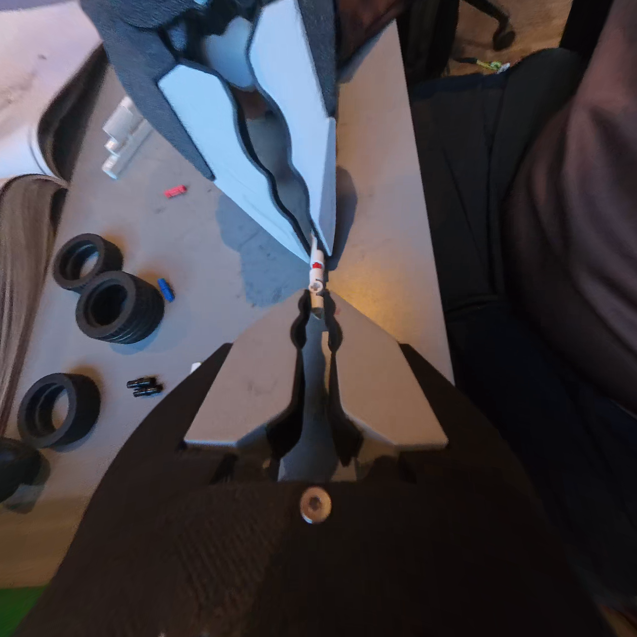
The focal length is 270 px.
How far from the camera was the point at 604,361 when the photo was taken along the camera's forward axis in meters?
0.17

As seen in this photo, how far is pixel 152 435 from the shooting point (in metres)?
0.07

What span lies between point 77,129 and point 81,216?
0.10 m

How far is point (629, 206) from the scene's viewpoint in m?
0.14

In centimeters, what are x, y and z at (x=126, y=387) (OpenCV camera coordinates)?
(-12.0, 4.3, 16.7)

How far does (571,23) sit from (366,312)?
16.27 inches

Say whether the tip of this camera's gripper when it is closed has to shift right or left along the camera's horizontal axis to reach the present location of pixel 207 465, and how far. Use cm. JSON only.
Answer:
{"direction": "left", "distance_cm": 2.4}

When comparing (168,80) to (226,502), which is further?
(168,80)

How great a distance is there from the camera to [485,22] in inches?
39.82

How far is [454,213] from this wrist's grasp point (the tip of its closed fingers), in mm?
185

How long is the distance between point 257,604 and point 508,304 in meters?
0.26

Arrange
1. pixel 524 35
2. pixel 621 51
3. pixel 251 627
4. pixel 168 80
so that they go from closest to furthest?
1. pixel 251 627
2. pixel 168 80
3. pixel 621 51
4. pixel 524 35

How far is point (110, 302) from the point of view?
17.6cm

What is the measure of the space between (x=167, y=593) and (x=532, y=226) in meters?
0.26

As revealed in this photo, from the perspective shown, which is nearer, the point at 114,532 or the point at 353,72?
the point at 114,532

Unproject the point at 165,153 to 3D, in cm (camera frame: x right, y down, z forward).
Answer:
(-12.2, -13.2, 21.4)

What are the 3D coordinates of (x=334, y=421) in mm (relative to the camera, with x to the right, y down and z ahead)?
(5, 28, 74)

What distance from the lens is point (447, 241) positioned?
0.828ft

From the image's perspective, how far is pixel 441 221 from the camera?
256 millimetres

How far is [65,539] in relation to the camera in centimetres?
15.0

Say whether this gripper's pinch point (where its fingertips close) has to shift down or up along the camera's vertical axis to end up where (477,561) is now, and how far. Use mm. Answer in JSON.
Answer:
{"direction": "down", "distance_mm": 54}

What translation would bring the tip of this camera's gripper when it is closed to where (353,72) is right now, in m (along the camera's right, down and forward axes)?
(0.026, -0.168, 0.046)

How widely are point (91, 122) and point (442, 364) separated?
35.0 cm

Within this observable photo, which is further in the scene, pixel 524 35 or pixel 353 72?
pixel 524 35

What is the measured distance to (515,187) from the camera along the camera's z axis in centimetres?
22.1

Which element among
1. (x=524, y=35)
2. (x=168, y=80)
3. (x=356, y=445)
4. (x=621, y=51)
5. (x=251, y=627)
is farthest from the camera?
(x=524, y=35)

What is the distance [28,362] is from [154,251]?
0.380ft
